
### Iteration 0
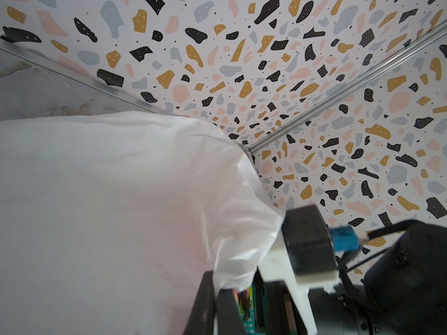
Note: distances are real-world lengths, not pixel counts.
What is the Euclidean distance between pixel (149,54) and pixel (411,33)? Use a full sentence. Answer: Pixel (411,33) lies at a distance from pixel (149,54) of about 0.764 m.
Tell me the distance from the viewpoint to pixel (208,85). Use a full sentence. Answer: Pixel (208,85) sits 0.558 m from the camera.
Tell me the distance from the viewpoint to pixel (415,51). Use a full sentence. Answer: Relative to the camera, pixel (415,51) sits at a depth of 0.645 m.

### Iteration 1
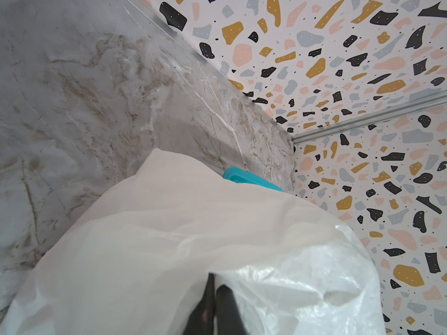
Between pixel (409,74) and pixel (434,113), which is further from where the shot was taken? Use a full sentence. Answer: Between pixel (434,113) and pixel (409,74), the object deeper in the scene is pixel (434,113).
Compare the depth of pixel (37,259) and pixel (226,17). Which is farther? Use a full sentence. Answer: Comparing how far pixel (37,259) and pixel (226,17) are from the camera, the farther is pixel (226,17).
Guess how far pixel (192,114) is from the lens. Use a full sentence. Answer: The depth of pixel (192,114) is 0.406 m.
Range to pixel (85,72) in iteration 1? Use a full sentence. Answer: Relative to the camera, pixel (85,72) in iteration 1 sits at a depth of 0.262 m.
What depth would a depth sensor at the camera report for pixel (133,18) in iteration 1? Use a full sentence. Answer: Relative to the camera, pixel (133,18) in iteration 1 sits at a depth of 0.335 m.
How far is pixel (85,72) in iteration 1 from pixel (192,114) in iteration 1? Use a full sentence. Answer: Measured in 3D, the distance from pixel (85,72) in iteration 1 to pixel (192,114) in iteration 1 is 0.193 m.
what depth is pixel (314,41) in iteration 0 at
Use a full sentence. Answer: The camera depth at pixel (314,41) in iteration 0 is 0.533 m.
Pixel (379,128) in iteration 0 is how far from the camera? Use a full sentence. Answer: The distance from the camera to pixel (379,128) in iteration 0 is 0.697 m.
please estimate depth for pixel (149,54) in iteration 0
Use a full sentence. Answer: The estimated depth of pixel (149,54) in iteration 0 from the camera is 0.434 m.
